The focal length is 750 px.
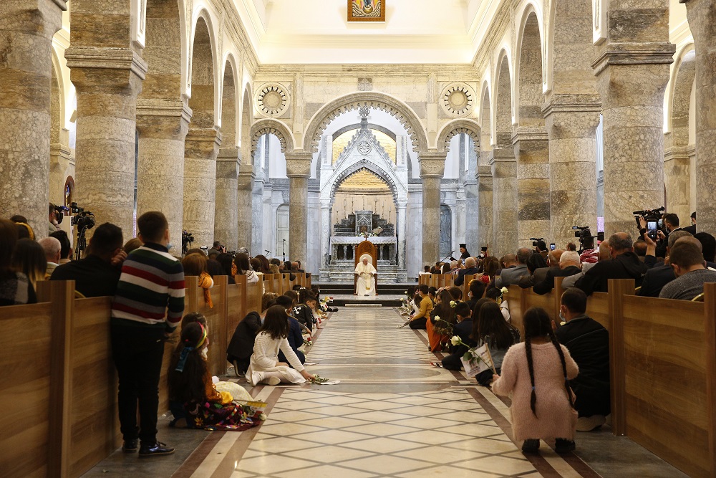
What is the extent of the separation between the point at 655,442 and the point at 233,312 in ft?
17.8

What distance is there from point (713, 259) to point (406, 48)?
18.0 metres

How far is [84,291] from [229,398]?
1590 mm

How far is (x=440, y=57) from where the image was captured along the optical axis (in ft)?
74.3

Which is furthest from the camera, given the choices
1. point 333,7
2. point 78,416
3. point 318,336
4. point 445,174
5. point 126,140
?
point 445,174

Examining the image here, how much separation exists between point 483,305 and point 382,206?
92.2 ft

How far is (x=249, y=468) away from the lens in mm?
4297

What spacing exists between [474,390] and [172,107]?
811 centimetres

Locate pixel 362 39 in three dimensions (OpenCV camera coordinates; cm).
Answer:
(14, -605, 2266)

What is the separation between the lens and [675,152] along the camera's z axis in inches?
639

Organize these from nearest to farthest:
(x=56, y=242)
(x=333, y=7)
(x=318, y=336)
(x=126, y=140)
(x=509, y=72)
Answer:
(x=56, y=242) < (x=126, y=140) < (x=318, y=336) < (x=509, y=72) < (x=333, y=7)

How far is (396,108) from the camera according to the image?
904 inches

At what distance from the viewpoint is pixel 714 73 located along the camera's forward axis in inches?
260

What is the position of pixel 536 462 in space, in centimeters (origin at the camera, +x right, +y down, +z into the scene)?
(107, 134, 447)

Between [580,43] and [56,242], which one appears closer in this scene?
[56,242]

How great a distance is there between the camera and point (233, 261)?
10344 millimetres

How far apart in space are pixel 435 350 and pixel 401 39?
14538mm

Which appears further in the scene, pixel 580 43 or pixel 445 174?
pixel 445 174

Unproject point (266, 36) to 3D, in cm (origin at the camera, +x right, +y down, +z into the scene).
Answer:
(-277, -614, 2259)

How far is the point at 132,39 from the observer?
9867 mm

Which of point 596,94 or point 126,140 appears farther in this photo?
point 596,94

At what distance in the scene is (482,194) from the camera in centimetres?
2236

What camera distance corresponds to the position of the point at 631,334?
4.84m
